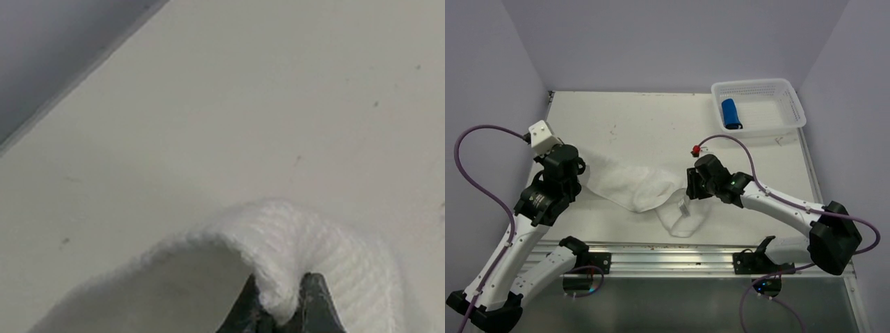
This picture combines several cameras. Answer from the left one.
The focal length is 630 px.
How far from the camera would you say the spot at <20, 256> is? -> 45.2 cm
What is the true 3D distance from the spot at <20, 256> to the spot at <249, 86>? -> 21.9 cm
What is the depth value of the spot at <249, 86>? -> 53.3 cm
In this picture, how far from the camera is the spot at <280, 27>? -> 56.7 cm
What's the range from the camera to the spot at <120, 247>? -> 45.8 cm
